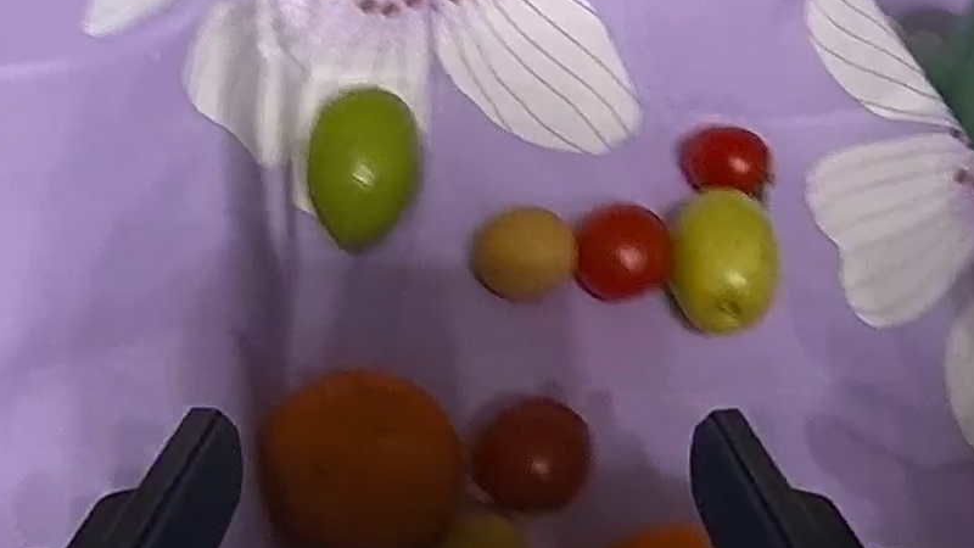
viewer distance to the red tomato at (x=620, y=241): 20.0 cm.
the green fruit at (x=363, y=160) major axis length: 4.3 cm.
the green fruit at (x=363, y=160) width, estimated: 3.0 cm.
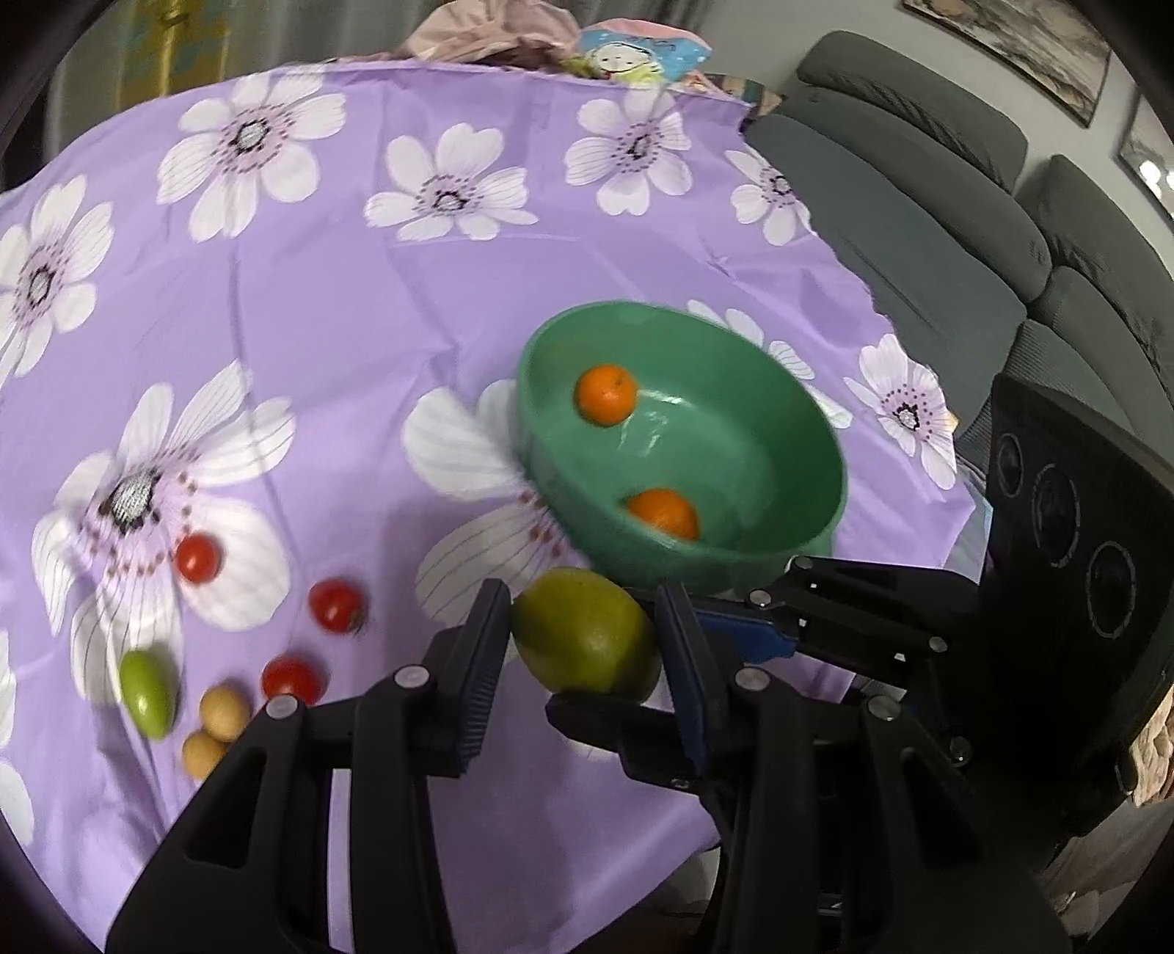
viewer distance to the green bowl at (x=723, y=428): 32.6 cm.
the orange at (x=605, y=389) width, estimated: 4.2 cm.
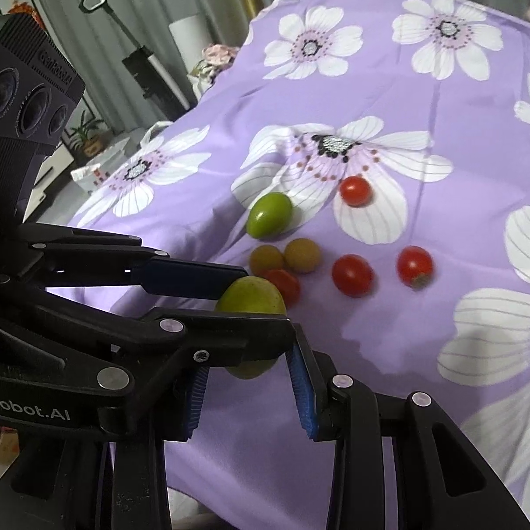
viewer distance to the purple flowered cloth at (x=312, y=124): 32.1 cm.
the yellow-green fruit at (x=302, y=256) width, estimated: 2.6 cm.
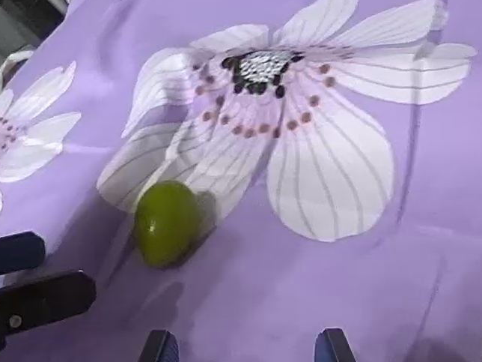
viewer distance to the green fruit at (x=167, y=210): 21.8 cm.
